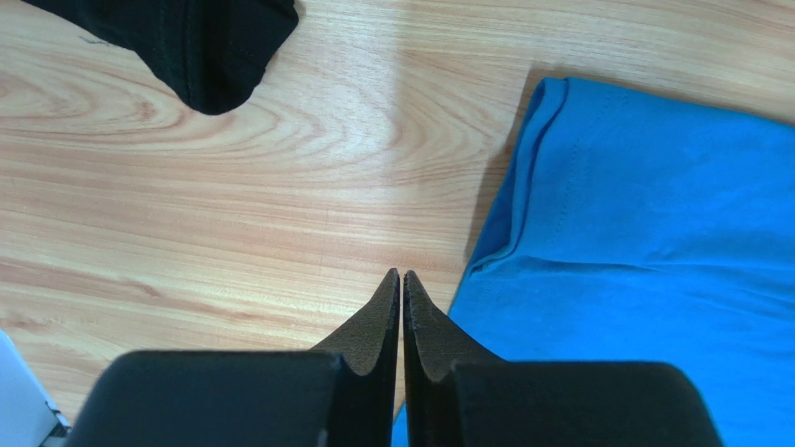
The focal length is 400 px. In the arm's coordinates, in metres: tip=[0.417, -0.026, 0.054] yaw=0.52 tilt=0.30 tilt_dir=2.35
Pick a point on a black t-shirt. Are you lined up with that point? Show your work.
Black t-shirt: pixel (201, 41)
Going straight down, the gripper lands at: (409, 217)
Gap right in the picture ≈ -0.061 m
Gap up in the picture ≈ 0.078 m
Picture right, in the arm's axes = (cos(yaw), sin(yaw)) = (cos(0.52), sin(0.52)) = (0.868, 0.497)
Picture up, in the arm's axes = (-sin(yaw), cos(yaw)) = (-0.497, 0.868)
Move = gap right * picture right + gap up * picture up = -0.061 * (0.868, 0.497) + 0.078 * (-0.497, 0.868) = (-0.092, 0.037) m
New position = tip + move = (0.417, -0.026) + (-0.092, 0.037) = (0.325, 0.011) m
Length of the move = sqrt((-0.092)^2 + 0.037^2) = 0.099 m
Lined up (within 0.02 m)? 0.099 >= 0.02, so no
